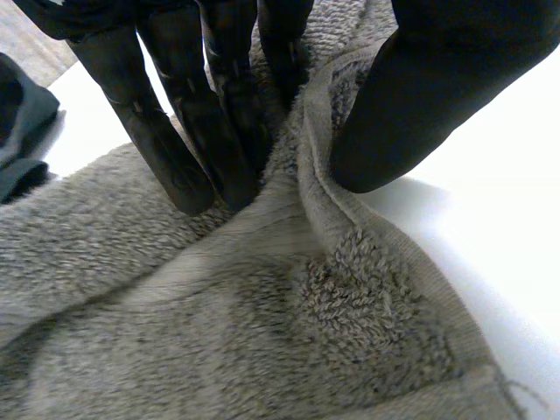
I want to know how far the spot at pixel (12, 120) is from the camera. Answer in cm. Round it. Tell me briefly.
30 cm.
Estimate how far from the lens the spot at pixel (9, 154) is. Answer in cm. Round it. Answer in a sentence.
It's 29 cm away.
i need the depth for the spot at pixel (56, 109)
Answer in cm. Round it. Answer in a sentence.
That's 33 cm.
